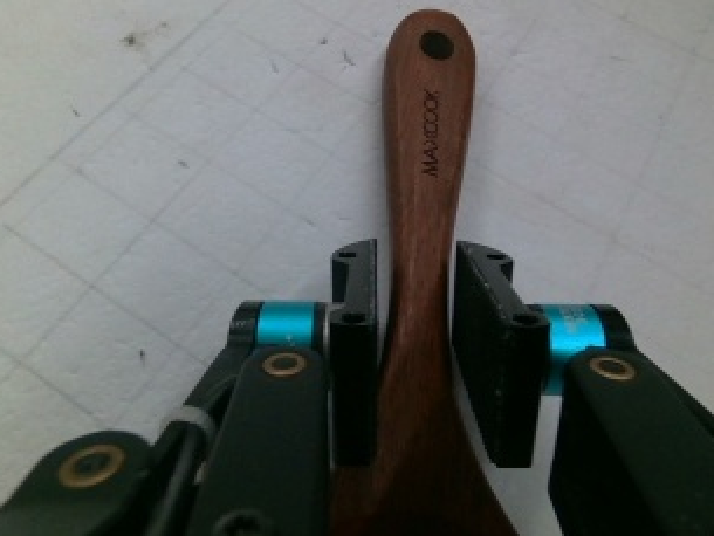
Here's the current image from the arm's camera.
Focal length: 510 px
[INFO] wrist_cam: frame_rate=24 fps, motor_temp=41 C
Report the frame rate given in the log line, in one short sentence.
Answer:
The frame rate is 24 fps.
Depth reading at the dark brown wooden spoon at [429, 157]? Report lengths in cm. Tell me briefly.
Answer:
The dark brown wooden spoon at [429, 157] lies at roughly 10.2 centimetres from the camera.
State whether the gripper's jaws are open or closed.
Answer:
Partly open, around a handle
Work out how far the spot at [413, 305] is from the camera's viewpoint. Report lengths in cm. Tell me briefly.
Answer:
Measured from the camera, the spot at [413, 305] is 9.2 centimetres away.
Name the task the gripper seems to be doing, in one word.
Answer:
Grasping
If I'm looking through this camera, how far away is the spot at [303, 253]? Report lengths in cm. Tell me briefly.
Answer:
The spot at [303, 253] appears at a camera distance of 11.8 centimetres.
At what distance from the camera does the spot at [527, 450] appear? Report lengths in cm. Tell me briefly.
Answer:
In this image, the depth of the spot at [527, 450] is roughly 7.7 centimetres.
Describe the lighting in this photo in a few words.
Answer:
Dim, soft and slightly grey
